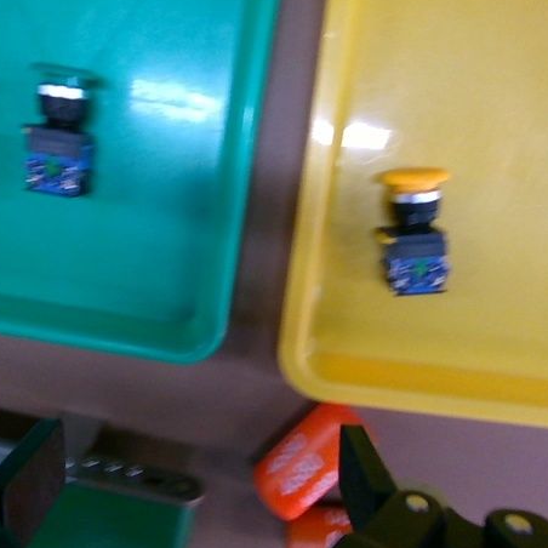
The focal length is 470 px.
- Which side should I shove the green tray at (121, 268) from, right or left, so it slides out of the frame across the closer side edge? Answer in JSON.
- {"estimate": "right"}
- Moving the yellow tray at (483, 75) away from the photo's centre by pulling: which side is the puller on, right or left? Answer in JSON.
- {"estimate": "right"}
